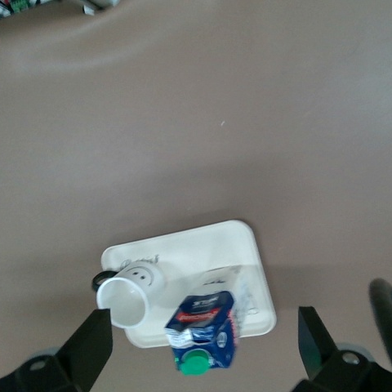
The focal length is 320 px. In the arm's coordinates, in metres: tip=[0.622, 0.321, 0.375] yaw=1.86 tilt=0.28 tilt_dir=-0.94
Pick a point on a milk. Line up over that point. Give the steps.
Milk: pixel (204, 330)
Spot straight below the gripper: (278, 186)
Error right in the picture ≈ -0.063 m
Error up in the picture ≈ -0.140 m
Picture right, in the arm's axes = (cos(yaw), sin(yaw)) = (cos(1.86), sin(1.86)) = (-0.285, 0.958)
Picture up, in the arm's axes = (-sin(yaw), cos(yaw)) = (-0.958, -0.285)
Move = error right · picture right + error up · picture up = -0.063 · (-0.285, 0.958) + (-0.140) · (-0.958, -0.285) = (0.152, -0.020) m
New position = tip + move = (0.622, 0.321) + (0.152, -0.020) = (0.774, 0.301) m
Length of the move = √(0.152² + (-0.020)²) = 0.153 m
Lined up already (within 0.02 m)? 0.153 ≥ 0.02, so no
